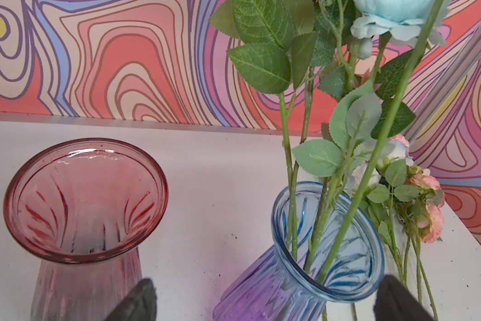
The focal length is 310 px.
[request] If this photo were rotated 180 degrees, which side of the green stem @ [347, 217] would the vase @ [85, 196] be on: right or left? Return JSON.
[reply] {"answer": "right"}
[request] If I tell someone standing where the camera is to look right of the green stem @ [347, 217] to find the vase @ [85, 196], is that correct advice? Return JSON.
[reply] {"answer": "no"}
